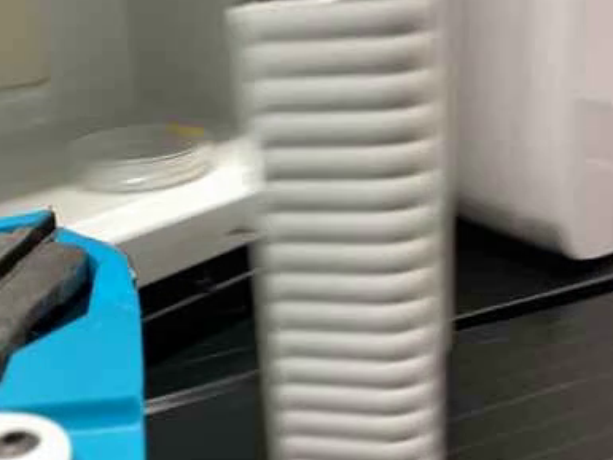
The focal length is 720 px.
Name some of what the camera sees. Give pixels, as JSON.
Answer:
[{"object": "clear round dish", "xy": [140, 158]}, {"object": "door", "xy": [352, 209]}]

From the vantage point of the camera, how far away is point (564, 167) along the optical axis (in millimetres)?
350

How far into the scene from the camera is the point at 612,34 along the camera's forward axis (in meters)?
0.34

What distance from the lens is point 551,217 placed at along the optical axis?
0.36 metres

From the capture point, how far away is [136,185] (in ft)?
0.99

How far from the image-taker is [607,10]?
33.7 cm

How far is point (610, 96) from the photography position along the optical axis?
1.144ft

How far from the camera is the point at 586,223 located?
363 mm
